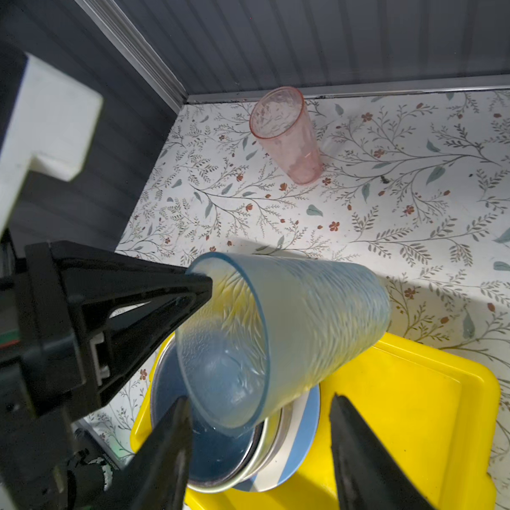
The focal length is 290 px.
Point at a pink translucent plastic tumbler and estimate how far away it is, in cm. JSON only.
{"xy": [279, 119], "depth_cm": 44.2}
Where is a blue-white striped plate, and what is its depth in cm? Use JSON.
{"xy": [284, 464], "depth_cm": 33.3}
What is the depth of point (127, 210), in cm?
75.6
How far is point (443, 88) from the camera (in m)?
0.448
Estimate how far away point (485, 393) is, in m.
0.237
